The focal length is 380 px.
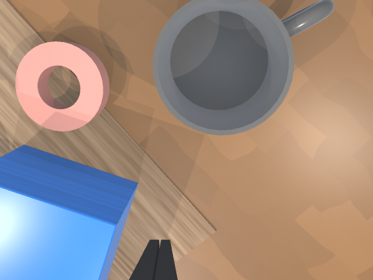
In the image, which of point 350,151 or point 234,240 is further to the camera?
point 234,240

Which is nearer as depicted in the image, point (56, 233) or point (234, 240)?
point (56, 233)

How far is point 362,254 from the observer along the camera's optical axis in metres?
0.317

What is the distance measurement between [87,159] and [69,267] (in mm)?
92

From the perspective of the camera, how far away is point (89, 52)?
0.914 ft

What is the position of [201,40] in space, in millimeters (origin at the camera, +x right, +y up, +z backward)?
(11, 73, -280)

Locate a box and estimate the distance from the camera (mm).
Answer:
(44, 224), 239 mm

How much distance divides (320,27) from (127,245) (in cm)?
23.1

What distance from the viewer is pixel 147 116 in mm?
299

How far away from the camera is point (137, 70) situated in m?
0.291

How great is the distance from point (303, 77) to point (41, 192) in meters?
0.202

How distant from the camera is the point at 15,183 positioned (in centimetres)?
24.4

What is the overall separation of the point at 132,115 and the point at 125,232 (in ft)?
0.330

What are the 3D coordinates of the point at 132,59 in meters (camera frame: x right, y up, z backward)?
(-0.041, 0.061, -0.290)

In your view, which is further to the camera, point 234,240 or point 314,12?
point 234,240

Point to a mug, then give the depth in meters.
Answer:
[228, 61], 0.282 meters

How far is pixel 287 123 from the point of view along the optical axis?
295 millimetres

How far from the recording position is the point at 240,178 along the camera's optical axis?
0.307 m

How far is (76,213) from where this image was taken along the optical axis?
0.236 m
